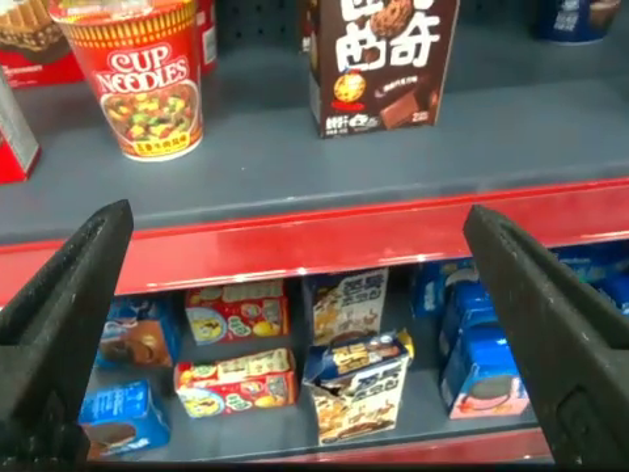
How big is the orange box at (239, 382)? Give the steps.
Real span ≈ 15.7 cm
Edges: (176, 392), (294, 375)
Apparent span = √((294 - 176)² + (392 - 375)²) = 119 px
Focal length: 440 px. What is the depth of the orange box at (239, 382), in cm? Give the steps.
Depth = focal length · real span / apparent span = 440 · 15.7 / 119 = 58.1 cm
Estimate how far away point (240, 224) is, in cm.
26.9
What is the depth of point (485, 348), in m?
0.51
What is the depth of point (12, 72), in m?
0.43
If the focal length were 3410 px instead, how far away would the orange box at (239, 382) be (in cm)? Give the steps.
Depth = focal length · real span / apparent span = 3410 · 15.7 / 119 = 449.9 cm
